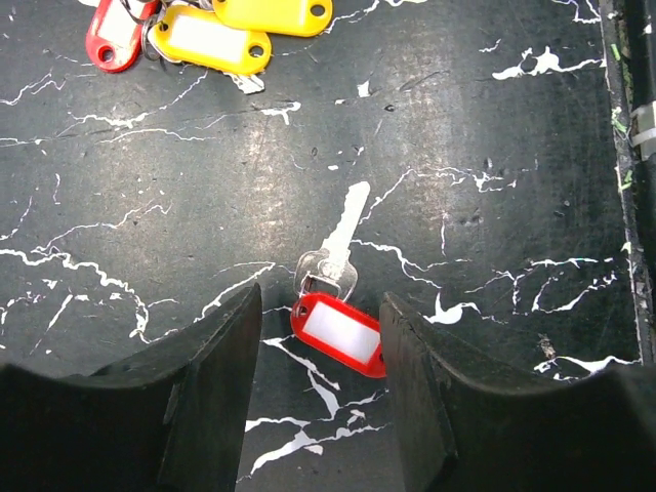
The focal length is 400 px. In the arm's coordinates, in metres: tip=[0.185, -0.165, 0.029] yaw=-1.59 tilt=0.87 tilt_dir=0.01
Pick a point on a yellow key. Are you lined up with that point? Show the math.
Yellow key: at (294, 17)
Going straight down, the gripper lands at: (317, 295)
Error right in the image ≈ -0.009 m
Error up in the image ≈ 0.112 m
Image right, in the arm's axes = (cos(yaw), sin(yaw)) = (cos(-1.59), sin(-1.59)) = (-0.019, -1.000)
Image up, in the arm's axes = (-sin(yaw), cos(yaw)) = (1.000, -0.019)
Move = error right · image right + error up · image up = -0.009 · (-0.019, -1.000) + 0.112 · (1.000, -0.019) = (0.112, 0.007) m
Target = tip + move = (0.185, -0.165) + (0.112, 0.007) = (0.297, -0.158) m
Length of the move = √(0.112² + 0.007²) = 0.112 m
Lined up (within 0.02 m)? 0.112 ≥ 0.02, so no
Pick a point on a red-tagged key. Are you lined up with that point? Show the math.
Red-tagged key: at (326, 323)
Going straight down, the gripper lands at: (317, 295)
Error right in the image ≈ 0.004 m
Error up in the image ≈ -0.012 m
Image right, in the arm's axes = (cos(yaw), sin(yaw)) = (cos(-1.59), sin(-1.59)) = (-0.019, -1.000)
Image up, in the arm's axes = (-sin(yaw), cos(yaw)) = (1.000, -0.019)
Move = error right · image right + error up · image up = 0.004 · (-0.019, -1.000) + (-0.012) · (1.000, -0.019) = (-0.012, -0.004) m
Target = tip + move = (0.185, -0.165) + (-0.012, -0.004) = (0.173, -0.169) m
Length of the move = √((-0.012)² + (-0.004)²) = 0.013 m
Lined up (within 0.02 m)? 0.013 < 0.02, so yes
